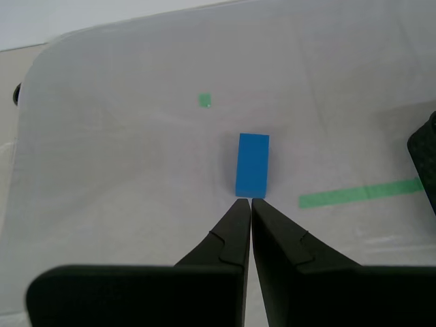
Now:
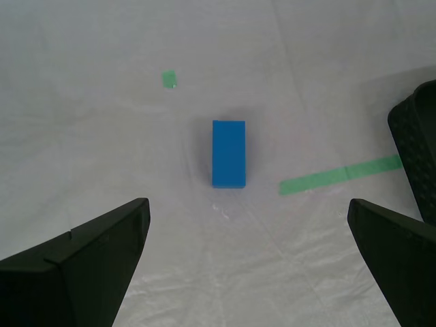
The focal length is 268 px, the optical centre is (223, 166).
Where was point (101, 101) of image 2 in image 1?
[144, 116]
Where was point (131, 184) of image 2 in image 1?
[161, 188]
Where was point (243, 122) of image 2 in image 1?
[267, 136]
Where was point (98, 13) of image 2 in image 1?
[150, 46]
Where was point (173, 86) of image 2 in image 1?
[207, 106]
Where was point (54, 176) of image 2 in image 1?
[94, 176]
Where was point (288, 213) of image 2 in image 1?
[307, 226]
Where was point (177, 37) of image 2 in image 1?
[214, 67]
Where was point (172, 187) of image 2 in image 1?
[198, 193]
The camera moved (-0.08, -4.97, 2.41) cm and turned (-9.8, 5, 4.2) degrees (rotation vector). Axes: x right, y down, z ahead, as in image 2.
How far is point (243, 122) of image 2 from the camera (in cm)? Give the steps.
In image 1: (267, 136)
Lens distortion: small
Without the rotation = (267, 136) rotated by (9.8, -5, -4.2) degrees = (240, 86)
Parallax in y = 86 - 122 = -36 px
Pixels from centre = 86 - 166 = -80 px
Depth = (focal length * move down - pixels from centre * move ahead) / parallax = (268 * (-4.97) - (-80) * 2.41) / (-36) = (-1331.96 - (-192.8)) / (-36) = -1139.16 / (-36) = 31.6 cm
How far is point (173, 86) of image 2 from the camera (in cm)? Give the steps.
In image 1: (207, 106)
Lens distortion: small
Without the rotation = (207, 106) rotated by (9.8, -5, -4.2) degrees = (175, 57)
Parallax in y = 57 - 86 = -29 px
Pixels from centre = 57 - 166 = -109 px
Depth = (focal length * move down - pixels from centre * move ahead) / parallax = (268 * (-4.97) - (-109) * 2.41) / (-29) = (-1331.96 - (-262.69)) / (-29) = -1069.27 / (-29) = 36.9 cm
